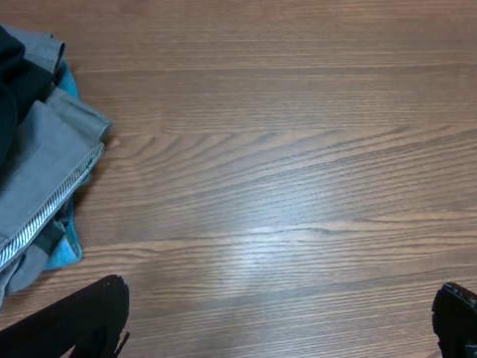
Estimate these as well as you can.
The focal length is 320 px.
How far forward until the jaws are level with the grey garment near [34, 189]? 0.169 metres
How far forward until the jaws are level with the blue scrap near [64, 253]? 0.172 metres
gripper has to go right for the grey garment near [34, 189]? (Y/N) N
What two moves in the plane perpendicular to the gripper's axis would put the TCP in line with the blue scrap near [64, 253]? left: 0.208 metres, then down: 0.125 metres
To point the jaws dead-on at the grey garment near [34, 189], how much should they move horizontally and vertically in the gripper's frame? left: 0.211 metres, then down: 0.055 metres
